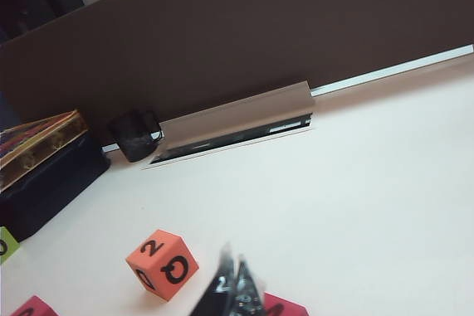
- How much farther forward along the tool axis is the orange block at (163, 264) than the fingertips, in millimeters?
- 217 mm
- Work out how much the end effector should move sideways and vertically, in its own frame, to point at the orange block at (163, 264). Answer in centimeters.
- 11.7 cm left / 27.7 cm down
